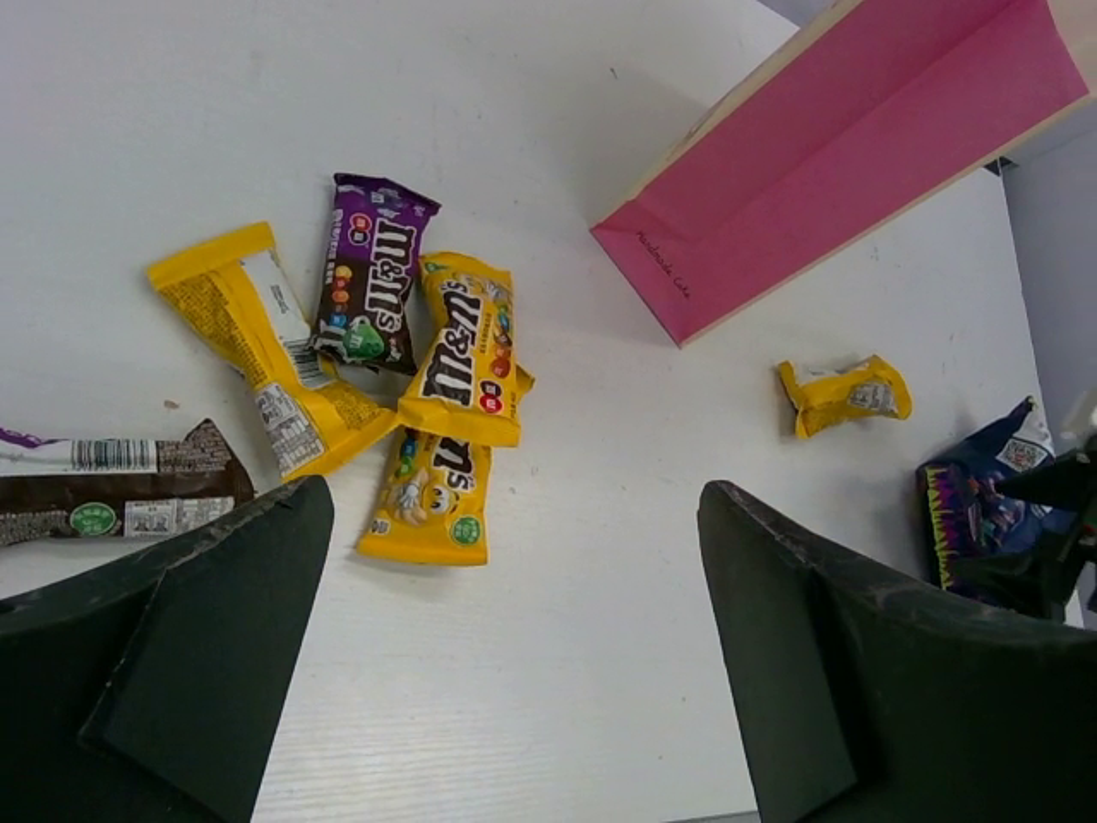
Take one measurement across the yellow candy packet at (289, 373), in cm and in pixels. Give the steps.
Actual size ≈ 13.0 cm
Endpoints: (202, 244), (347, 459)
Size in the image = √((347 − 202)² + (459 − 244)²) = 259 px
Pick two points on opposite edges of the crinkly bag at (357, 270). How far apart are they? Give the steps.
Actual size ≈ 4.5 cm
Endpoints: (327, 266), (411, 279)
Size in the image = √((411 − 327)² + (279 − 266)²) = 85 px
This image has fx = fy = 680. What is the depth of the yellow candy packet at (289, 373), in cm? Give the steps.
Distance = focal length × actual size ÷ size in the image = 680 × 13.0 ÷ 259 = 34.1 cm
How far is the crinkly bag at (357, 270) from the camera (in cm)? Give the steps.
Distance = focal length × actual size ÷ size in the image = 680 × 4.5 ÷ 85 = 36.0 cm
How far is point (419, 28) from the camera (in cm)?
44.3
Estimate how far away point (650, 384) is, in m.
0.472
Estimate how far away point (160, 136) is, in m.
0.347
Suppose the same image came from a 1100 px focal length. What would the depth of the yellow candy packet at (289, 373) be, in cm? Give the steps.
Distance = focal length × actual size ÷ size in the image = 1100 × 13.0 ÷ 259 = 55.2 cm
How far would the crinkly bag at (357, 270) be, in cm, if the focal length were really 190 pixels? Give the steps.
Distance = focal length × actual size ÷ size in the image = 190 × 4.5 ÷ 85 = 10.1 cm
